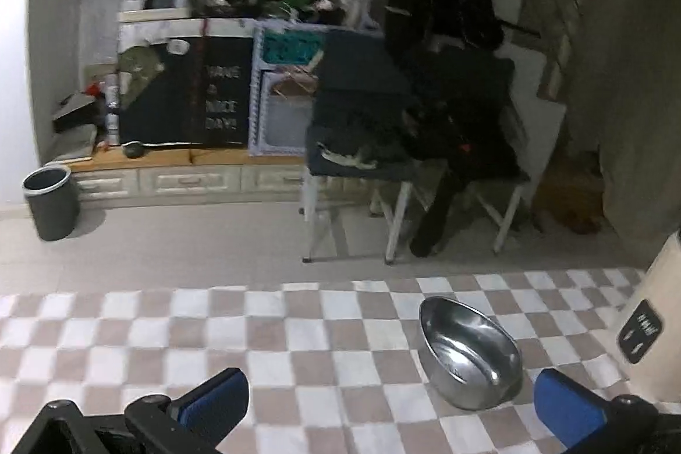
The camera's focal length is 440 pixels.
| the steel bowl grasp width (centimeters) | 9.2 |
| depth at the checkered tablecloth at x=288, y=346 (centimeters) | 39.2 |
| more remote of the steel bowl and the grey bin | grey bin |
